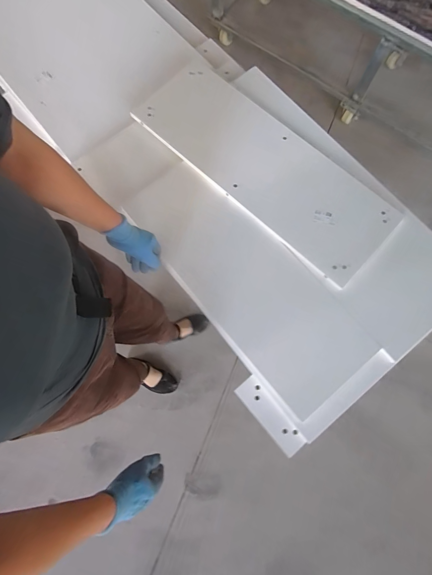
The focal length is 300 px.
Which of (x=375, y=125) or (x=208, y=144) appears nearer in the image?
(x=208, y=144)

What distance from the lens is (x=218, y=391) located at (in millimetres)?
1337

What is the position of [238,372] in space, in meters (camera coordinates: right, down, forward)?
(0.099, 0.372, 1.310)

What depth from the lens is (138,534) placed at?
1.262 m

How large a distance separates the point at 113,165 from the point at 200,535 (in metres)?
1.442

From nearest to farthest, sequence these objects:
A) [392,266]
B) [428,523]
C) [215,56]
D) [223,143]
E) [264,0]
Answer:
[392,266] → [223,143] → [215,56] → [428,523] → [264,0]

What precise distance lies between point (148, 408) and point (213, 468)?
1.244 feet

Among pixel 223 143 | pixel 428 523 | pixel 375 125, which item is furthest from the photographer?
pixel 375 125

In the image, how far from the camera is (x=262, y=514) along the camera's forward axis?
119.7 centimetres

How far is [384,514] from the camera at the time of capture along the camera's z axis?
3.779 ft

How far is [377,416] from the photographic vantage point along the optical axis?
4.184ft

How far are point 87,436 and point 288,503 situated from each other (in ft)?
2.913

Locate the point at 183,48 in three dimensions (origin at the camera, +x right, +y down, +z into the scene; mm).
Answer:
(-111, -831, 1044)

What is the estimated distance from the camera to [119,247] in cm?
59.3

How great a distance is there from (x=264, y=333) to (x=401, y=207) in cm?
51.1

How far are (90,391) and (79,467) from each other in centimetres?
89.6

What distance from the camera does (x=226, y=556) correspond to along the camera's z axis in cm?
120.3

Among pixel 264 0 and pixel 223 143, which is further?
pixel 264 0

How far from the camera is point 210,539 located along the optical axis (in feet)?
4.027

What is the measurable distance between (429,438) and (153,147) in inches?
61.88

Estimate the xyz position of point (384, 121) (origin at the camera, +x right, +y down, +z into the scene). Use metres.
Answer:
(0.827, -0.820, 1.478)

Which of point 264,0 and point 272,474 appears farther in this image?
point 264,0

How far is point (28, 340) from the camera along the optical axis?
27.8 cm
